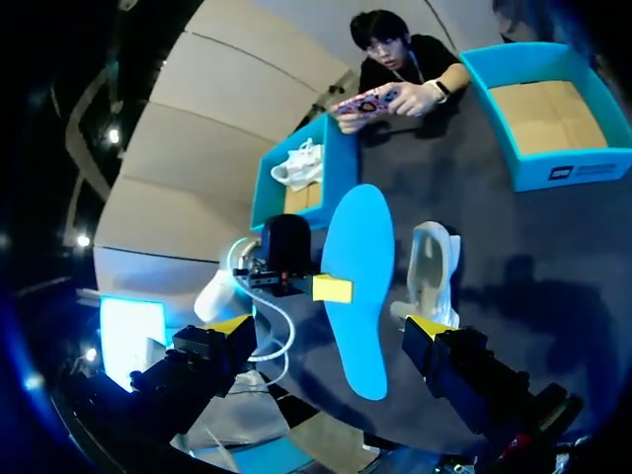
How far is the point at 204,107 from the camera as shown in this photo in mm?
1511

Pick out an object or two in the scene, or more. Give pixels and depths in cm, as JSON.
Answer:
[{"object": "insole", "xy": [358, 287], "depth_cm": 19.5}]

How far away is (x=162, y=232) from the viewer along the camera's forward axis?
4.321 feet

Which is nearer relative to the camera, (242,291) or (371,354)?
(371,354)

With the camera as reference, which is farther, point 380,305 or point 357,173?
point 357,173

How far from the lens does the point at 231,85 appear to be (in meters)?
1.451

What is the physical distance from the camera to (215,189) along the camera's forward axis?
6.057 ft

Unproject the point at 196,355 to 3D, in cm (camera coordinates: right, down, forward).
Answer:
(-5.2, 4.4, 5.9)

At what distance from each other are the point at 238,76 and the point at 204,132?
678mm

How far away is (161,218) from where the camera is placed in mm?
1350

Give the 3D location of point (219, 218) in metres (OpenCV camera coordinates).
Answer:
(-1.070, -0.234, 1.809)

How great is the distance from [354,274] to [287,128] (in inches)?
96.75

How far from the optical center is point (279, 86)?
167.2cm

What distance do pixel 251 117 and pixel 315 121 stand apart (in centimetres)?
183.8

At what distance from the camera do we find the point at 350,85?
6.018ft

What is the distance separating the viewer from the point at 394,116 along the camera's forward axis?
51.9cm

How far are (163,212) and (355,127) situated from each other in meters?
1.777

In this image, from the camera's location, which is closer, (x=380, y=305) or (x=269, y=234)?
(x=380, y=305)
